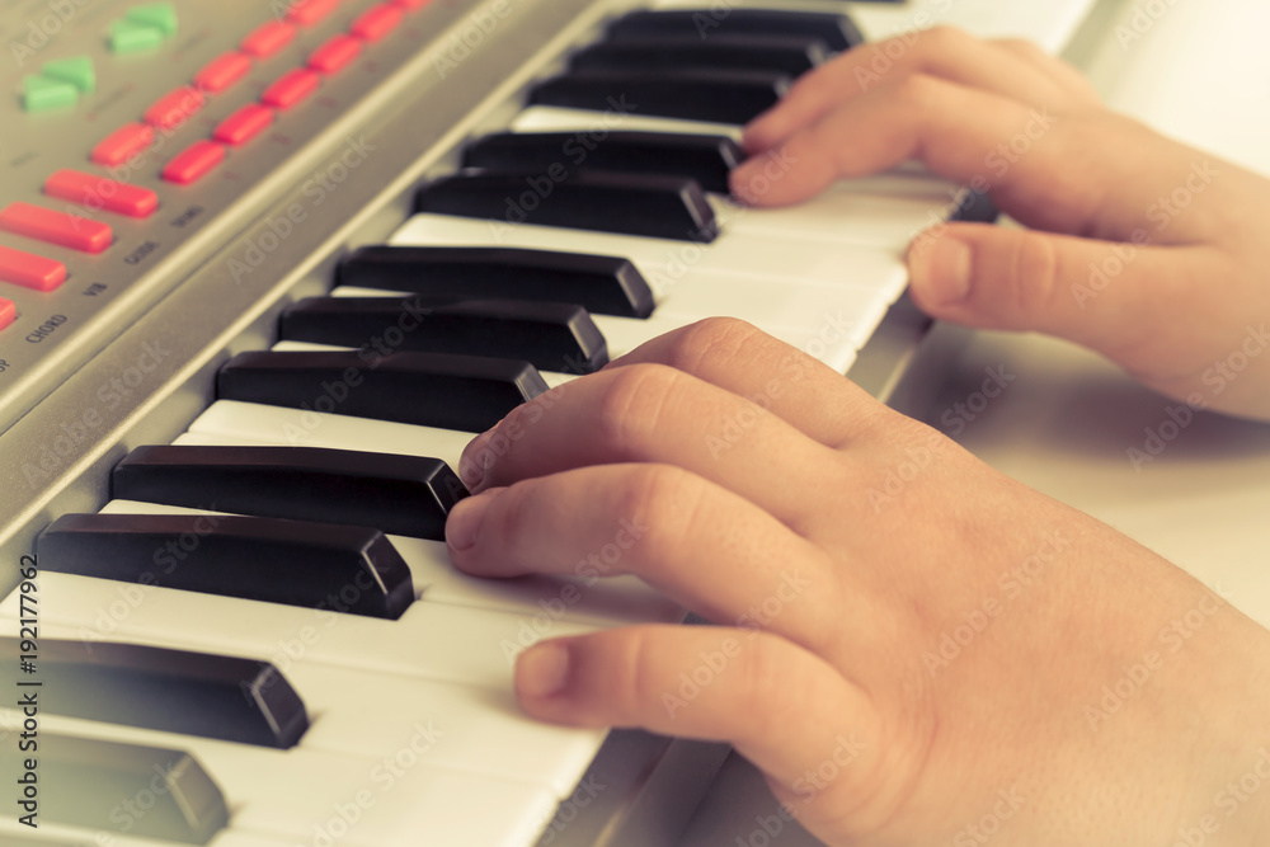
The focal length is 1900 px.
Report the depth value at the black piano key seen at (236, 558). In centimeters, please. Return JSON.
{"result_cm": 35.6}
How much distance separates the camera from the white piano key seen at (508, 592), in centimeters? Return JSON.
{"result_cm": 35.4}
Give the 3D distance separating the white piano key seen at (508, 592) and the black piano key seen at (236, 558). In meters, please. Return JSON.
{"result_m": 0.051}
